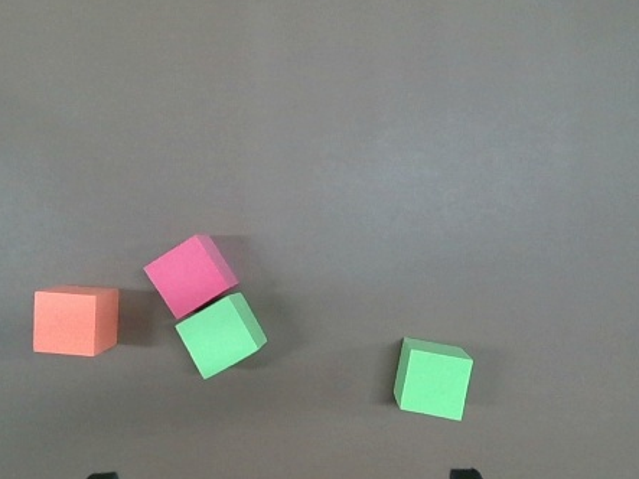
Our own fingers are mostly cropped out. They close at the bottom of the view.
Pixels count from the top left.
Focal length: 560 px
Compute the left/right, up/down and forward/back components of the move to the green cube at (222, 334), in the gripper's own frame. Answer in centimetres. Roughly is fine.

left: 8 cm, down: 4 cm and forward: 36 cm

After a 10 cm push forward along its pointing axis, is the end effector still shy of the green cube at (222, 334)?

yes

